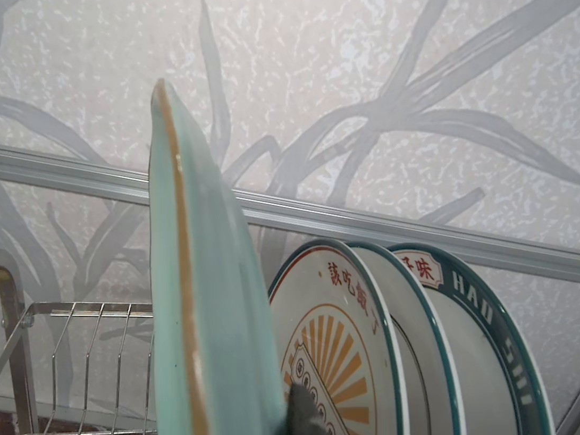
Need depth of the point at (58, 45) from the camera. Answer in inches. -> Approximately 15.0 inches.
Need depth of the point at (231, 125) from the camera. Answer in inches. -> Approximately 16.9 inches.
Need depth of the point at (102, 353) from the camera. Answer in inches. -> Approximately 21.8 inches.
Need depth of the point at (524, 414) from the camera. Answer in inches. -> Approximately 7.3 inches.
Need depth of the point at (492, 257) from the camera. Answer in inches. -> Approximately 18.9 inches.
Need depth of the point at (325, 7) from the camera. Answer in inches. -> Approximately 15.2 inches.
